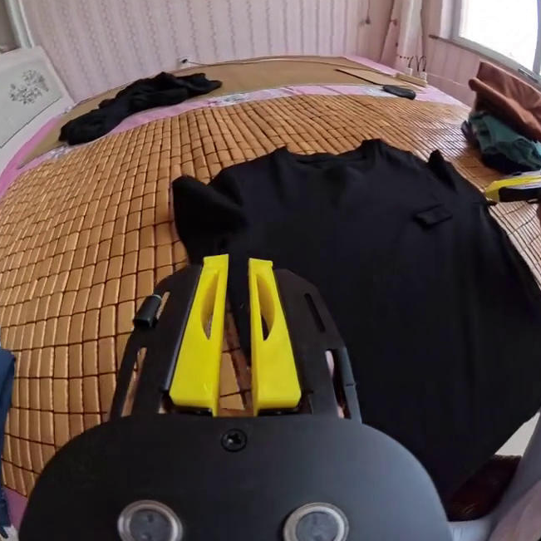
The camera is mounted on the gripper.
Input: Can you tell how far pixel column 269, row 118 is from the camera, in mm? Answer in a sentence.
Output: The depth is 593 millimetres.
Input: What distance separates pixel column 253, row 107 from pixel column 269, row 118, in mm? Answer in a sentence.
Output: I'd say 123 millimetres.
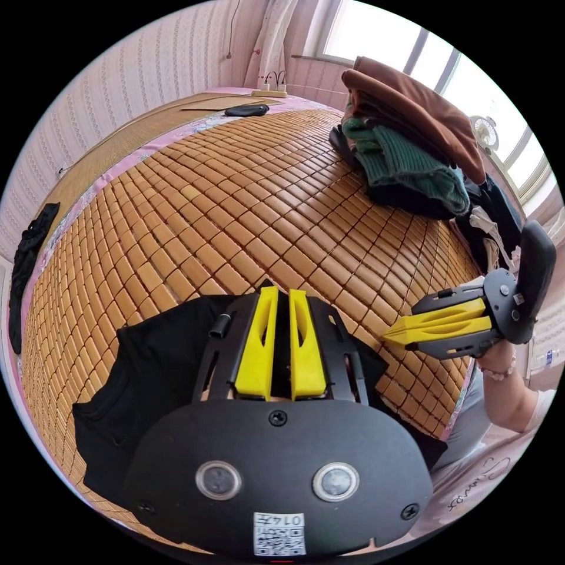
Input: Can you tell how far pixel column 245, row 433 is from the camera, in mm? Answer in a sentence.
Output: The depth is 40 millimetres.
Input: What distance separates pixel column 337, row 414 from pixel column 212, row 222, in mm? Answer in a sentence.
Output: I'd say 288 millimetres.
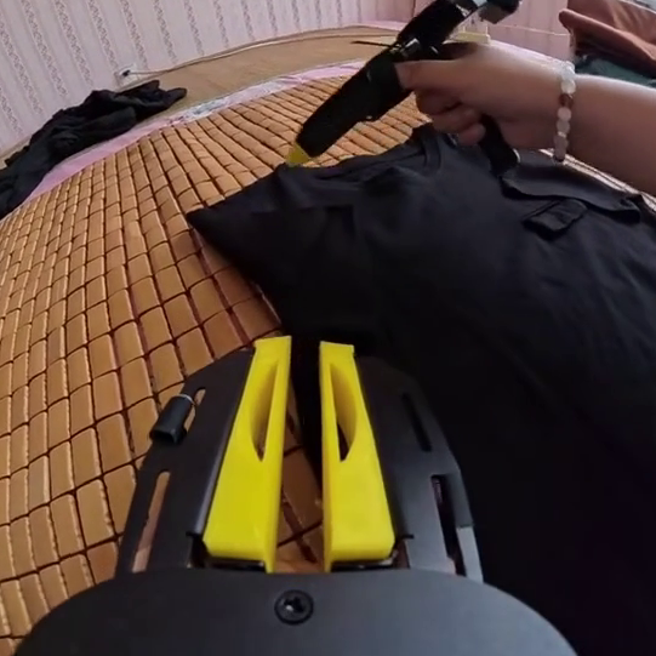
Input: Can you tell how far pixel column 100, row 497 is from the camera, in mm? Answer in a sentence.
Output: The depth is 183 millimetres.
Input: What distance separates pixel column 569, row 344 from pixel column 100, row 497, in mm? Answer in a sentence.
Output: I'd say 360 millimetres.
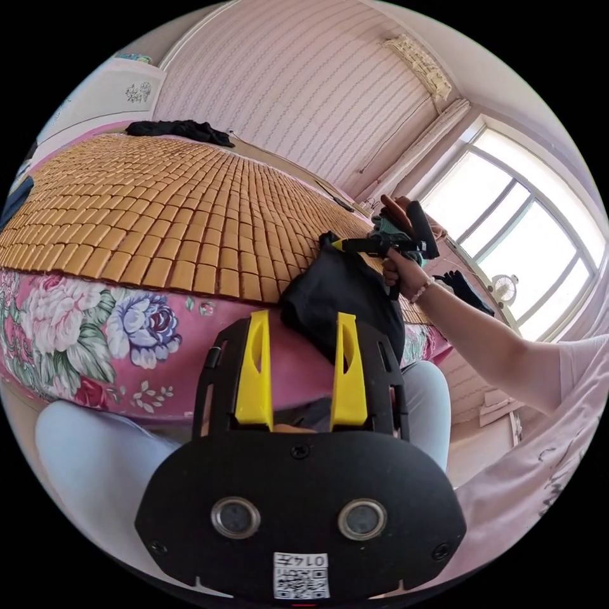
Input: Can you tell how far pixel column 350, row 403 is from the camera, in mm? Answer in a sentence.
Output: The depth is 66 millimetres.
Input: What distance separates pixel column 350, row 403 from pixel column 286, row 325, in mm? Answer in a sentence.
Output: I'd say 191 millimetres.
